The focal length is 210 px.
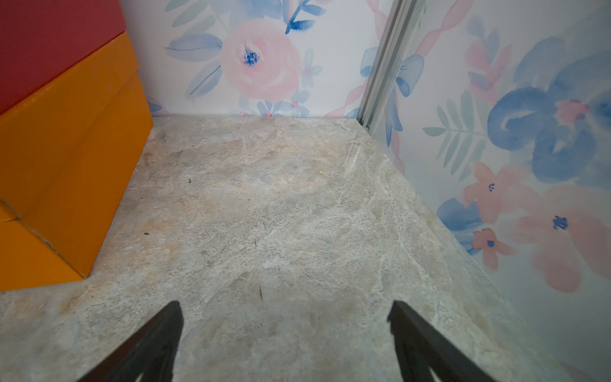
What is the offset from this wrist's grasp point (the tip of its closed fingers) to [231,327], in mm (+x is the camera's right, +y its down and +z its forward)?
(-48, 48, 72)

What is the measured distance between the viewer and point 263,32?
35.5cm

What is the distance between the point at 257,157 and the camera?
1.057 feet

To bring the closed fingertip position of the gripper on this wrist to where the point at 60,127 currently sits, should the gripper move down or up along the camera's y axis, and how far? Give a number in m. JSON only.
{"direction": "up", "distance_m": 0.095}

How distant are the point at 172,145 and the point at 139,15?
0.182 meters

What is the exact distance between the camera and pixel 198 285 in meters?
0.186

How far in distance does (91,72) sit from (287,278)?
0.827 feet

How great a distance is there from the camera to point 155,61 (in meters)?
0.350

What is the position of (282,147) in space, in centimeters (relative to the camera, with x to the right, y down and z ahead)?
(-1.6, -6.7, 34.8)

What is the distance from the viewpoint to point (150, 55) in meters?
0.344

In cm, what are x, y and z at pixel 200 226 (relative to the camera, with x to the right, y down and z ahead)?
(-9.7, 3.5, 22.8)

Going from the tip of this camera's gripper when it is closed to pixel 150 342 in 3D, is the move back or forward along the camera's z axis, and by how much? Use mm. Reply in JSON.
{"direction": "back", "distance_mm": 23}

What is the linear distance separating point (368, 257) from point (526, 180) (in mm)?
191

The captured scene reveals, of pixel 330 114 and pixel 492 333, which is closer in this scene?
pixel 492 333

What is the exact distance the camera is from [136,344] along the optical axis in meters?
0.069

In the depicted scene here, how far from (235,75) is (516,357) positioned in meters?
0.479

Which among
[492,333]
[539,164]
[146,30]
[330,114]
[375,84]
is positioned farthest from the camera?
[330,114]

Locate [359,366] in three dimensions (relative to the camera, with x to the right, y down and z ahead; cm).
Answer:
(5.0, 12.1, 15.9)

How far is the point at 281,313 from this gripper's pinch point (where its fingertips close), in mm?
95

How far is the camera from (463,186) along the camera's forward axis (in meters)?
0.297

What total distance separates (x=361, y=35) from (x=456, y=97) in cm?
19.3

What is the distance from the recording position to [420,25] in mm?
340

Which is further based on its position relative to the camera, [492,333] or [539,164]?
[539,164]

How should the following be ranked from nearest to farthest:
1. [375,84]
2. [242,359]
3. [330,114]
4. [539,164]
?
[242,359]
[539,164]
[375,84]
[330,114]

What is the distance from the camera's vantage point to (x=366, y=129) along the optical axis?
0.466 meters

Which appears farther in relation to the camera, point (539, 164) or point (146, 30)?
point (146, 30)

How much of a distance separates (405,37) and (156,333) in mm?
475
